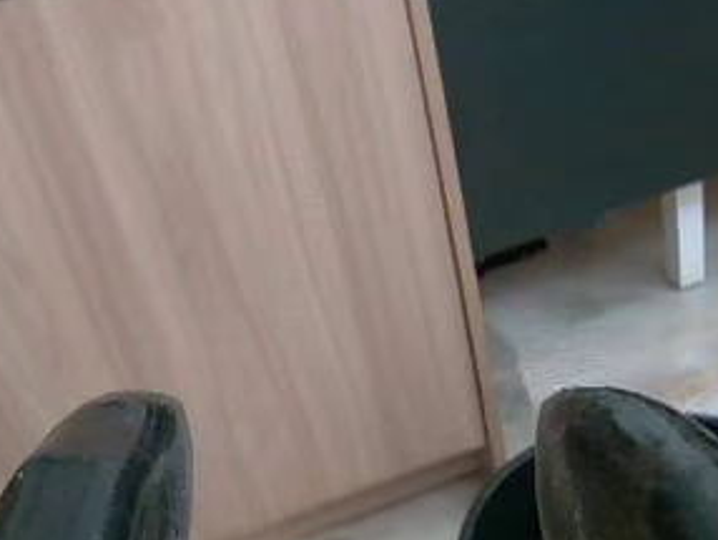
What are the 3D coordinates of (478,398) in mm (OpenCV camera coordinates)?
(124, 135, 1076)

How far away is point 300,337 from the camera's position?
3.209ft

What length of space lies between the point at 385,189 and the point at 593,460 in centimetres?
85.2

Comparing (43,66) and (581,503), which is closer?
(581,503)

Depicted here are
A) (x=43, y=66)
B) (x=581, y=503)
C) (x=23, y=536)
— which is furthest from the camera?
(x=43, y=66)

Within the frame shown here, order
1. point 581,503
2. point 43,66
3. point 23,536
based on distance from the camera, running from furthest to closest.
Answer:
point 43,66 > point 581,503 > point 23,536

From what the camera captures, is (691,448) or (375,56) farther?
(375,56)

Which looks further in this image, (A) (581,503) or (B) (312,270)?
(B) (312,270)

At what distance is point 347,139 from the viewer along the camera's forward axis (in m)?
0.904

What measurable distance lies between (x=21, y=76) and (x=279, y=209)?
246 millimetres

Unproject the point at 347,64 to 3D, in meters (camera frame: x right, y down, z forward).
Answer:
(-0.011, -0.171, 0.875)

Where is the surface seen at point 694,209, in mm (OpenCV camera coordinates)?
(427, -75, 1353)

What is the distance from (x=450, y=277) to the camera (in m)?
0.997

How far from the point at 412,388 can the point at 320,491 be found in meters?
0.150

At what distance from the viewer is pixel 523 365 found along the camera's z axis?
53.40 inches

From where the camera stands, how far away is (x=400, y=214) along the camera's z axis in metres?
0.950

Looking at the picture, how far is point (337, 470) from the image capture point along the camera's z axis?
1.065 meters

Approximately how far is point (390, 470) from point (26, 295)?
43.1cm

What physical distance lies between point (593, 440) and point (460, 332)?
947mm

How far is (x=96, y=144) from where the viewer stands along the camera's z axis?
837 millimetres

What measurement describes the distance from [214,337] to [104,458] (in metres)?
0.883

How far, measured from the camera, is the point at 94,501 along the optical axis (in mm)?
71

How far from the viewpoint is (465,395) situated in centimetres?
107.0
